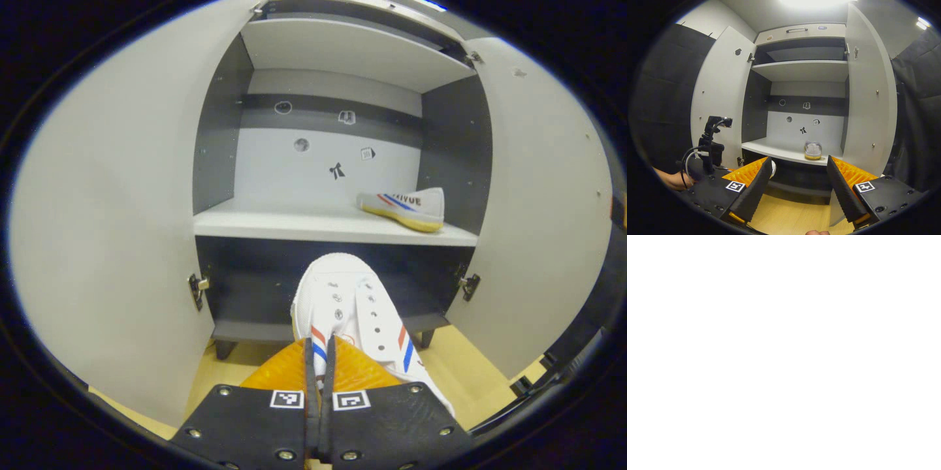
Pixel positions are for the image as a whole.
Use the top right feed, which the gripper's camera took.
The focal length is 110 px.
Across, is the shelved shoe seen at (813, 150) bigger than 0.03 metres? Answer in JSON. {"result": true}
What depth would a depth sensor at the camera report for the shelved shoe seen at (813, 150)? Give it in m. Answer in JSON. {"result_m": 0.399}
